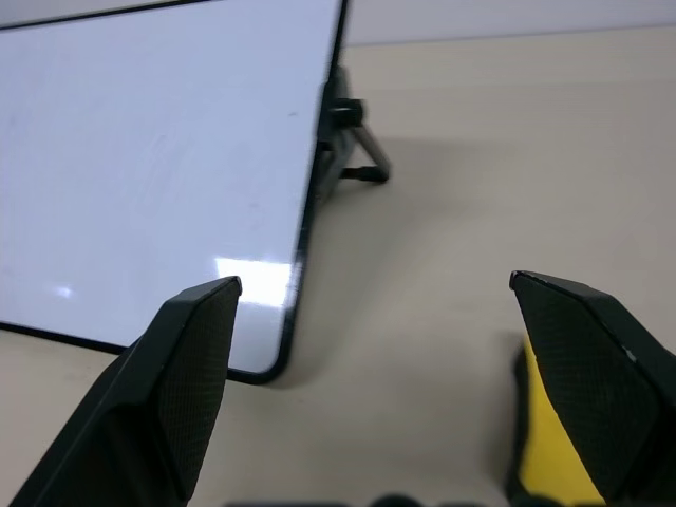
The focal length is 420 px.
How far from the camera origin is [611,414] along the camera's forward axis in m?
0.069

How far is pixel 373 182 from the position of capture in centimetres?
27.1

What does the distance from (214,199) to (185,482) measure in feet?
0.493

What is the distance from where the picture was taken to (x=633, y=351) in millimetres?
64

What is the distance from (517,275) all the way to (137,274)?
0.560 feet

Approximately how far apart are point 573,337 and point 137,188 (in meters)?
0.207

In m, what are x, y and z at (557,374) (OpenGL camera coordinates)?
(0.046, -0.025, -0.084)

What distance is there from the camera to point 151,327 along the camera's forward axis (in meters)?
0.073

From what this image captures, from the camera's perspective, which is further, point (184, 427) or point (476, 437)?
point (476, 437)

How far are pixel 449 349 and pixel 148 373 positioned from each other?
0.165m

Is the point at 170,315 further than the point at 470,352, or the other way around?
the point at 470,352

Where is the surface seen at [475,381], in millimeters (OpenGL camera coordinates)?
(66, -59, -191)

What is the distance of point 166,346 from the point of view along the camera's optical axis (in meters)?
0.066

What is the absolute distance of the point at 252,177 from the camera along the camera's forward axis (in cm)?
19.9

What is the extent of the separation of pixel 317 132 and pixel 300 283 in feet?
0.235

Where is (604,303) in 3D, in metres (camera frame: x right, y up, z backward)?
(0.050, -0.009, -0.075)

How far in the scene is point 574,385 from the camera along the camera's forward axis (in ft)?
0.258

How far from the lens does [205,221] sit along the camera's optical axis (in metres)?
0.200

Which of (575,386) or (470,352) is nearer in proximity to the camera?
(575,386)

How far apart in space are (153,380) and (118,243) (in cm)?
17.1

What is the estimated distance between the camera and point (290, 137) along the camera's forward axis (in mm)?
198
